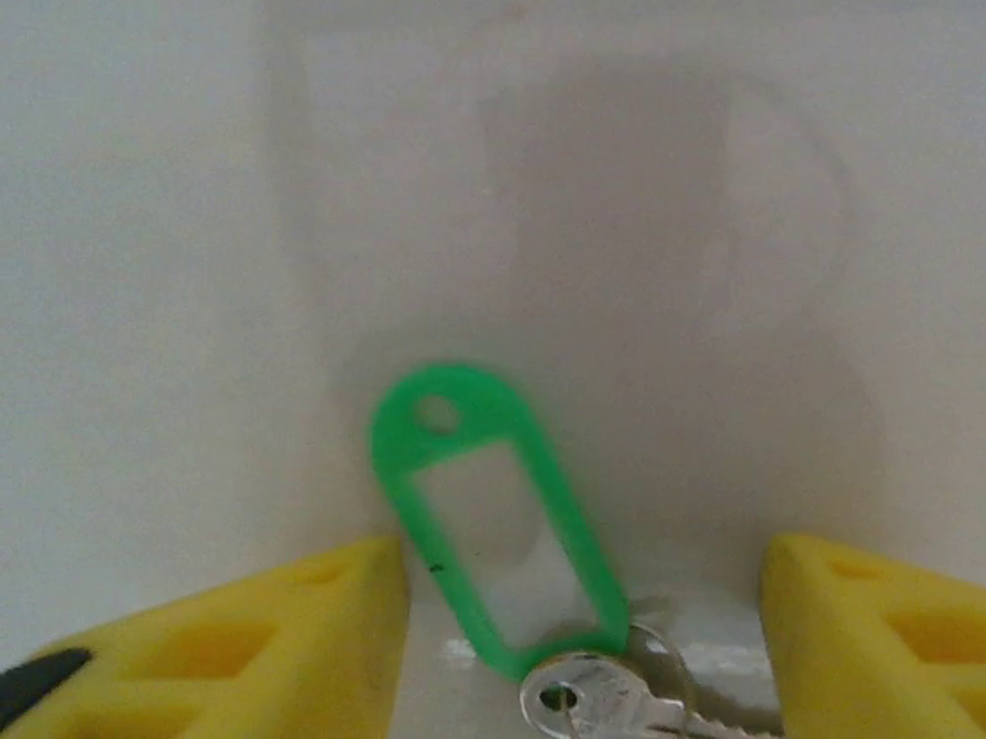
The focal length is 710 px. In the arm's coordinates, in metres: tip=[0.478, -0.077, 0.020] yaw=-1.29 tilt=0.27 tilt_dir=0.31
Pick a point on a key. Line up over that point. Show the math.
Key: at (599, 707)
Going straight down, the gripper lands at: (584, 570)
Gap right in the image ≈ 0.002 m
Gap up in the image ≈ -0.017 m
Image right, in the arm's axes = (cos(yaw), sin(yaw)) = (cos(-1.29), sin(-1.29)) = (0.277, -0.961)
Image up, in the arm's axes = (-sin(yaw), cos(yaw)) = (0.961, 0.277)
Move = gap right × image right + gap up × image up = 0.002 × (0.277, -0.961) + (-0.017) × (0.961, 0.277) = (-0.016, -0.007) m
Goal = tip + move = (0.478, -0.077) + (-0.016, -0.007) = (0.462, -0.084) m
Distance to move = √((-0.016)² + (-0.007)²) = 0.017 m
Already lined up (within 0.02 m)? 0.017 < 0.02, so yes
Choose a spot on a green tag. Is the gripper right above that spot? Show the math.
Green tag: at (415, 450)
Going straight down, the gripper lands at: (584, 570)
Gap right in the image ≈ -0.020 m
Gap up in the image ≈ 0.019 m
Image right, in the arm's axes = (cos(yaw), sin(yaw)) = (cos(-1.29), sin(-1.29)) = (0.277, -0.961)
Image up, in the arm's axes = (-sin(yaw), cos(yaw)) = (0.961, 0.277)
Move = gap right × image right + gap up × image up = -0.020 × (0.277, -0.961) + 0.019 × (0.961, 0.277) = (0.013, 0.024) m
Goal = tip + move = (0.478, -0.077) + (0.013, 0.024) = (0.491, -0.053) m
Distance to move = √(0.013² + 0.024²) = 0.027 m
Lined up (within 0.02 m)? 0.027 ≥ 0.02, so no
